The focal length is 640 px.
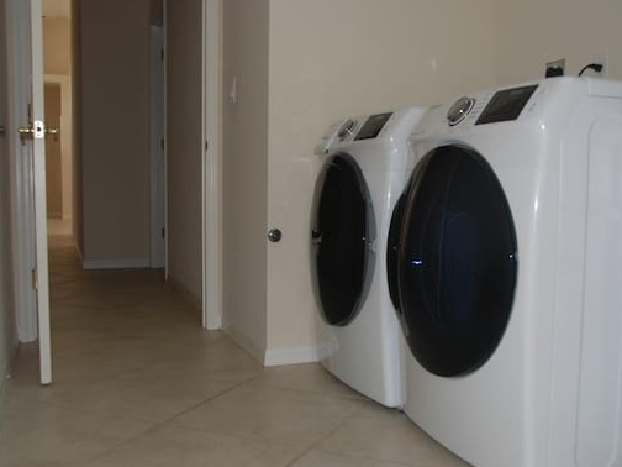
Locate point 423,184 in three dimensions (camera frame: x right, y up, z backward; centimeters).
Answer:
(27, 12, -154)

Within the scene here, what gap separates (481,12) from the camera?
257 centimetres

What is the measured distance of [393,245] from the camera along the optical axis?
5.63 ft

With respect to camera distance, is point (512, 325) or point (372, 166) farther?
point (372, 166)

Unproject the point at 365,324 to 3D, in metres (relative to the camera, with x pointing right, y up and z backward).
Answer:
(0.16, -0.27, -1.91)

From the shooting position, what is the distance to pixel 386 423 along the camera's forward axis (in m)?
1.81

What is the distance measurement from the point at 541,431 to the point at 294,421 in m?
0.76

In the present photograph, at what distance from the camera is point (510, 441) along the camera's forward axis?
1325mm

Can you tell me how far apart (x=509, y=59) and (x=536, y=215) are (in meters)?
1.44

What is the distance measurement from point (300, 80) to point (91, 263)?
3.25 metres

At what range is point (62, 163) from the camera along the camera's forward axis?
9787mm

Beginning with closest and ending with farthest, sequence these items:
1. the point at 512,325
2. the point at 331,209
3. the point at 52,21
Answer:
the point at 512,325 → the point at 331,209 → the point at 52,21

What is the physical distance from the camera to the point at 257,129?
8.06 feet

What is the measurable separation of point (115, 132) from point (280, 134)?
3.14 metres

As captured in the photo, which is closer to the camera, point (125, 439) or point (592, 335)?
point (592, 335)

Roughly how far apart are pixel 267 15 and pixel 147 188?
10.1ft

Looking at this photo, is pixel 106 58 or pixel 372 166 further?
pixel 106 58

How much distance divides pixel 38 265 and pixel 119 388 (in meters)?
0.48

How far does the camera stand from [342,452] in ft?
5.31

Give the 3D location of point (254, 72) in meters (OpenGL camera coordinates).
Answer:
(-0.21, 0.62, -2.48)

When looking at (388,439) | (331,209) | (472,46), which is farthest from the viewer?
(472,46)

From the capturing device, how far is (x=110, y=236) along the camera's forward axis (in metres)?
5.09

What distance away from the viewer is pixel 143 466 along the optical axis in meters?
1.55
